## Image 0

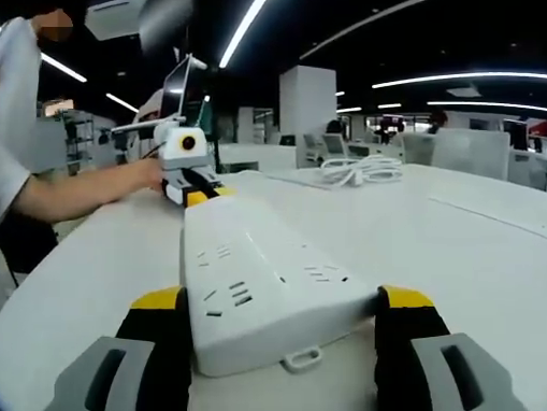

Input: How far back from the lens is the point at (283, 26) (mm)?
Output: It's about 2960 mm away.
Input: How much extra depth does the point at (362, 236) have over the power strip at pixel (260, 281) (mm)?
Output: The point at (362, 236) is 121 mm farther back.
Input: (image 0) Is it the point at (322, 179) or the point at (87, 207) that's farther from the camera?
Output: The point at (322, 179) is the more distant one.
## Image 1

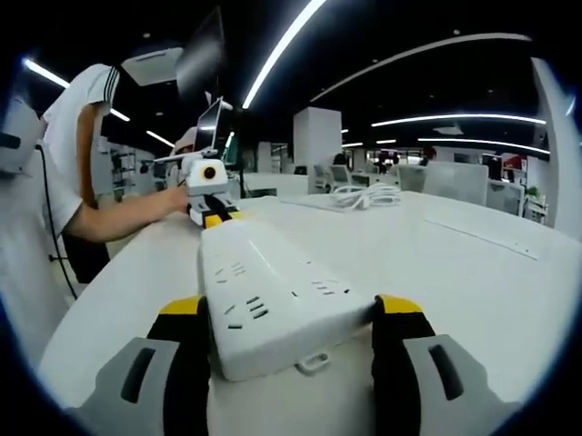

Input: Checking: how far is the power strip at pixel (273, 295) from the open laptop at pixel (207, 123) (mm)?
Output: 908 mm or so.
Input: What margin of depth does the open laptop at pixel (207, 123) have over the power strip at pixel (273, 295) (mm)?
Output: Around 664 mm, I think.
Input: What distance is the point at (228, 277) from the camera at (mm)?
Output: Maybe 128 mm.
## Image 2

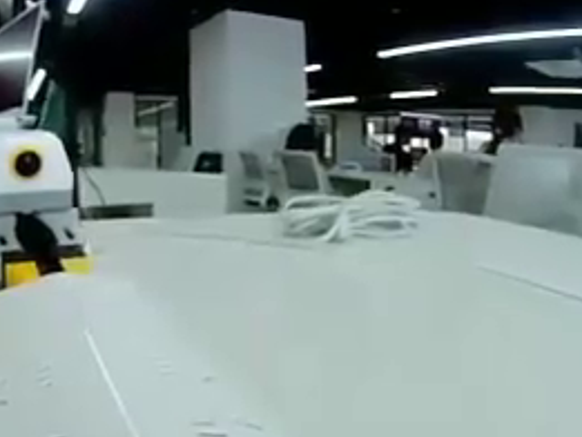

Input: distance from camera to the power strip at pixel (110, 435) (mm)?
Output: The camera is 101 mm from the power strip at pixel (110, 435).
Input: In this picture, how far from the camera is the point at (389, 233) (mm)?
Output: Roughly 702 mm from the viewpoint.
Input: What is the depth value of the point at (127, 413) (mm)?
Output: The camera is 114 mm from the point at (127, 413).
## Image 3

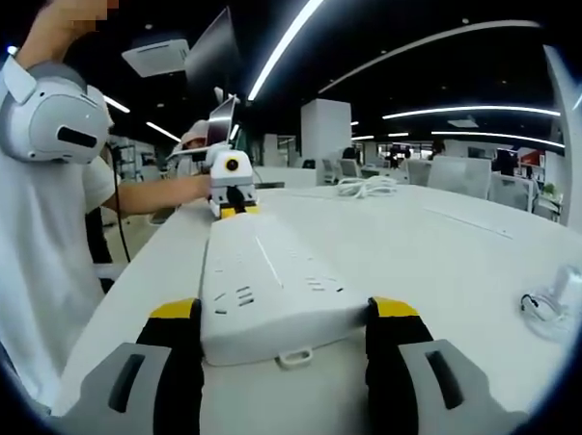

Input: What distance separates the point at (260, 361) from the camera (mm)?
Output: Roughly 94 mm.
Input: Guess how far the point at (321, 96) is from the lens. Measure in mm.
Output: Roughly 4506 mm from the viewpoint.
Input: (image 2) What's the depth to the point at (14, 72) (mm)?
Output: It's roughly 806 mm from the lens.
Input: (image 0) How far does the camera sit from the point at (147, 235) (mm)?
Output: The depth is 248 mm.
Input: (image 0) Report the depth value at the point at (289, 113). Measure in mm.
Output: 4900 mm, roughly.
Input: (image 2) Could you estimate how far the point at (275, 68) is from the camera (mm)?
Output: It's about 5214 mm away.
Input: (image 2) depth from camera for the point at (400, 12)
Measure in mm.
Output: Depth: 5008 mm.
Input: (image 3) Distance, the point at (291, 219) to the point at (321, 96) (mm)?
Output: Approximately 5227 mm.
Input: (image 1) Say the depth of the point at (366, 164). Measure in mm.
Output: Somewhere near 5226 mm.
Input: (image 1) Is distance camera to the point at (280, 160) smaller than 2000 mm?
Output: no
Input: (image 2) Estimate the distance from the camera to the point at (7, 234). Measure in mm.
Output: That's 305 mm.
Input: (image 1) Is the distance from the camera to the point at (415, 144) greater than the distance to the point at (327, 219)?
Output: yes
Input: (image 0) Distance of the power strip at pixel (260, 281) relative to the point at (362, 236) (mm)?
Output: Roughly 159 mm in a straight line.
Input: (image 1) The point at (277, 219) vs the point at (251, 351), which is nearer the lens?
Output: I'd say the point at (251, 351).
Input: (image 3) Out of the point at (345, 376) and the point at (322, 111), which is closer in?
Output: Pretty sure it's the point at (345, 376).
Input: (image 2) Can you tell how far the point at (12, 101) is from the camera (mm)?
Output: I'd say 792 mm.
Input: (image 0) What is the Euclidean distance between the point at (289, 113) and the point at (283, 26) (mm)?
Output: approx 2149 mm
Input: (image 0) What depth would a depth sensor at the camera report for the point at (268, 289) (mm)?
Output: Around 102 mm.
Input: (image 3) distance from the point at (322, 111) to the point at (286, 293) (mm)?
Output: 5305 mm
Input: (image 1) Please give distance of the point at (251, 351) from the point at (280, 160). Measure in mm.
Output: I get 5895 mm.
